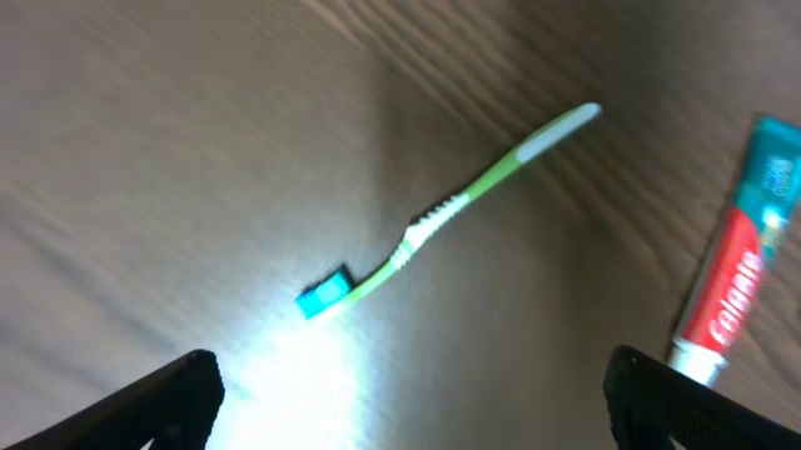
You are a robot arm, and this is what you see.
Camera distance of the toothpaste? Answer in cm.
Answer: 20.3 cm
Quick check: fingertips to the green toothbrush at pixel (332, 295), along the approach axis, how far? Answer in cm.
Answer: 10.5 cm
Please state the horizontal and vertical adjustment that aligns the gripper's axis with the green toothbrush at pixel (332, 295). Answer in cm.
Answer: 3.7 cm left; 5.5 cm down
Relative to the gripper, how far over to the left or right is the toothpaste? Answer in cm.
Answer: 17.1 cm right
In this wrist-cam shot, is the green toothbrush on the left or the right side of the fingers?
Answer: left
